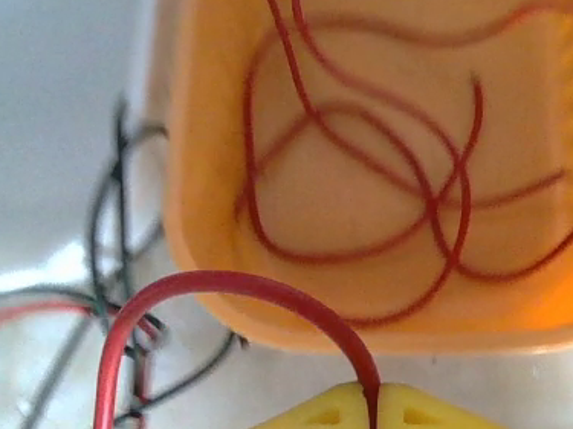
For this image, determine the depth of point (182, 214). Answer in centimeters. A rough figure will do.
approximately 20 cm
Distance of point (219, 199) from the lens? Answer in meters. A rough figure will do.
approximately 0.24 m
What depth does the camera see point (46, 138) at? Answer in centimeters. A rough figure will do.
approximately 28 cm
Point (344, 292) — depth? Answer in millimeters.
approximately 244 mm
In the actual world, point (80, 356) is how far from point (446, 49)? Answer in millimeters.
approximately 204 mm
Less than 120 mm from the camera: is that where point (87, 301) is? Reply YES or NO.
NO
